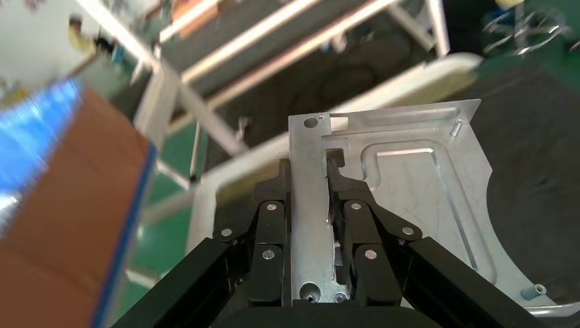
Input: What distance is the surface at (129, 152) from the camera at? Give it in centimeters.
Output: 25.2 centimeters.
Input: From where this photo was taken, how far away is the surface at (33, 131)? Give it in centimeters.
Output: 29.3 centimeters.
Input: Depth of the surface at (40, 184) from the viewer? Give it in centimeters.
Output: 16.9 centimeters.
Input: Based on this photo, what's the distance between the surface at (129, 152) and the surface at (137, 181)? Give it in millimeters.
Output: 26 millimeters.
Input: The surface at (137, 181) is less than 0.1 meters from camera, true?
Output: No.
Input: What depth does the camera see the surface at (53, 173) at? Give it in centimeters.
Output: 17.9 centimeters.
